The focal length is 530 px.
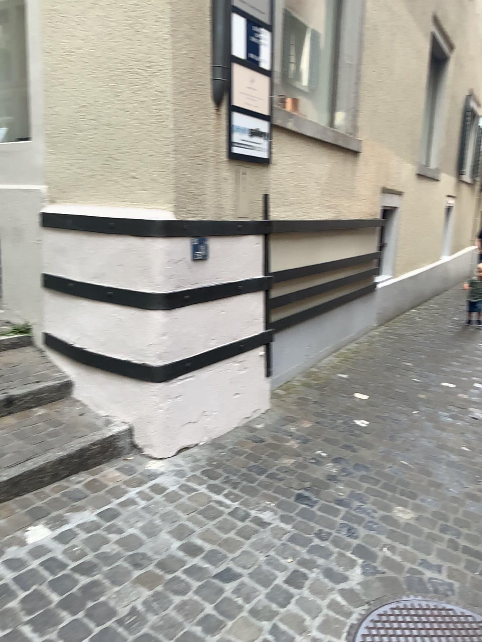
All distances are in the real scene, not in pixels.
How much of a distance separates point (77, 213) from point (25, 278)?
781mm

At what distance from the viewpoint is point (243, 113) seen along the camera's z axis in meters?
2.99

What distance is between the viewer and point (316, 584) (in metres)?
1.97

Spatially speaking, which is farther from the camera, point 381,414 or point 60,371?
point 381,414

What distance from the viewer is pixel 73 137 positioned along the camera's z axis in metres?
2.96

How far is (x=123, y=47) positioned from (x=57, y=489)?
2112 millimetres

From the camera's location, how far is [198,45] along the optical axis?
8.55ft

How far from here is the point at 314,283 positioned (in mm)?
4566

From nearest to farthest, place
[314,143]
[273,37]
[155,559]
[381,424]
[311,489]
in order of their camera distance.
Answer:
[155,559], [311,489], [273,37], [381,424], [314,143]

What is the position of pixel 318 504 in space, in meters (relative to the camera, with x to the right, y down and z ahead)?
(0.37, 0.88, 2.47)

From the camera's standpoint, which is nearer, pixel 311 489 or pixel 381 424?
pixel 311 489

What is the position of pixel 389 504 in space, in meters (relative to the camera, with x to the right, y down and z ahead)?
(0.71, 0.91, 2.55)

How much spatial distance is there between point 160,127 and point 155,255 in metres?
0.62

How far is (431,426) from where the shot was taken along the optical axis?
358cm

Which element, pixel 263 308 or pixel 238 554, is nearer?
pixel 238 554

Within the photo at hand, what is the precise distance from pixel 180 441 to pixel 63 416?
62 cm

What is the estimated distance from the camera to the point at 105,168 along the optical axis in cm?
283

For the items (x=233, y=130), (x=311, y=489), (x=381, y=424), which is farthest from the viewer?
(x=381, y=424)

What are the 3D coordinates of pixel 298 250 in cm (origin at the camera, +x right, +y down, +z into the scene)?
(47, -50, 422)

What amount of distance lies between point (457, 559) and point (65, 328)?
2.26 meters

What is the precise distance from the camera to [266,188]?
3424 millimetres

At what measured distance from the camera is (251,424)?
329cm

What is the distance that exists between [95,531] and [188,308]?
1.15 metres
